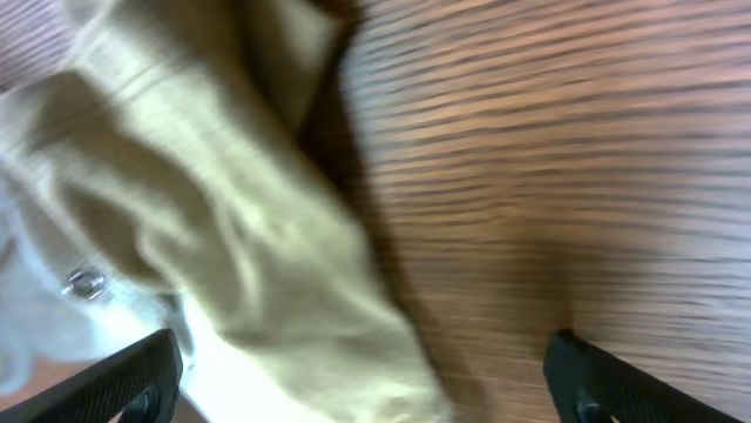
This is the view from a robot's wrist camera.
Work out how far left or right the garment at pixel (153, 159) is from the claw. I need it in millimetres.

Left: 55 mm.

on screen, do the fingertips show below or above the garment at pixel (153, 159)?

Below.

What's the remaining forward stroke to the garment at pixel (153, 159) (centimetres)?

Approx. 2.0 cm.

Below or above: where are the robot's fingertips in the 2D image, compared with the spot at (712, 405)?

Above.

